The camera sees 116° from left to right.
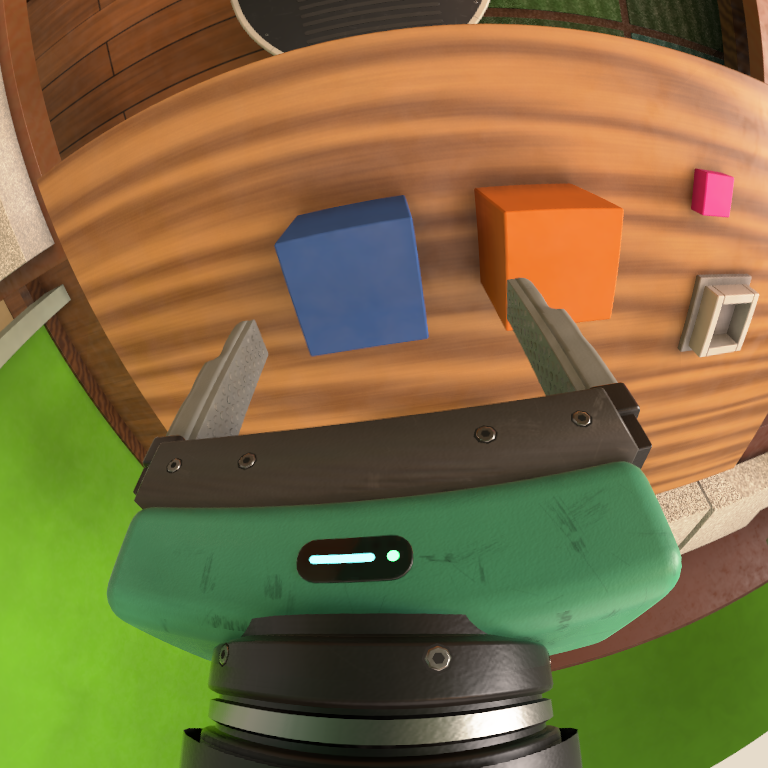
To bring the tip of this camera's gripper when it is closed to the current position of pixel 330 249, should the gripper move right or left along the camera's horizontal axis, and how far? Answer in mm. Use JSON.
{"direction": "left", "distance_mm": 36}

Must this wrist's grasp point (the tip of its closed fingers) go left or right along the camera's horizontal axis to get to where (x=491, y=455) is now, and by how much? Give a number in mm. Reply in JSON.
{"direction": "right", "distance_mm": 22}

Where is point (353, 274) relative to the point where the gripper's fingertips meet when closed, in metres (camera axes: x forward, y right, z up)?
(0.100, -0.020, 0.049)

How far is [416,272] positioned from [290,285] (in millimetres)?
92

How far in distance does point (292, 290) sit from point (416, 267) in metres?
0.09

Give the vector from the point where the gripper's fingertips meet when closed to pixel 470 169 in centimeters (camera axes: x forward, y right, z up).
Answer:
(12.2, 7.6, 15.5)

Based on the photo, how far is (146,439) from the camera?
5.657 feet

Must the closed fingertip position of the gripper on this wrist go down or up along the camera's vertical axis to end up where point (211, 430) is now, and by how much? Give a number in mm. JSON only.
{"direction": "down", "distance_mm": 45}

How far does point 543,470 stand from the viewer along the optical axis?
63 millimetres

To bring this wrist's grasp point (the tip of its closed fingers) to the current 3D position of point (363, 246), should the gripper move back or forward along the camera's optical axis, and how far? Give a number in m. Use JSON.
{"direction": "forward", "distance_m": 0.087}

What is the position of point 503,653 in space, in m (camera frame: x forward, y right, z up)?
(0.040, 0.016, -0.036)

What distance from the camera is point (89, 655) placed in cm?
99.3

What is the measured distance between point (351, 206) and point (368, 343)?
118 millimetres

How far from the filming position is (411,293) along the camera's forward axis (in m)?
0.27

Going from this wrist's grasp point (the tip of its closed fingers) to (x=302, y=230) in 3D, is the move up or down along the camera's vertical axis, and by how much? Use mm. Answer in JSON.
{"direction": "up", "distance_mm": 84}

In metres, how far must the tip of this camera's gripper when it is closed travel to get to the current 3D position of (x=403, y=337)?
0.14

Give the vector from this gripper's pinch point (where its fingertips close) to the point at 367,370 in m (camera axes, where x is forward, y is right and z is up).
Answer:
(0.261, -0.017, -0.014)

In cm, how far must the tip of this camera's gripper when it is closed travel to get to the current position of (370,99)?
21.8

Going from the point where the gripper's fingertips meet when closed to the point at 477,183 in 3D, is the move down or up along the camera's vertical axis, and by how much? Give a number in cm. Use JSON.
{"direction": "up", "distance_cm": 14.6}

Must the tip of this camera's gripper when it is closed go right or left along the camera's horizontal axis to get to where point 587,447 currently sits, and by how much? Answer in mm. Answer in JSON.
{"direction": "right", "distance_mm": 40}
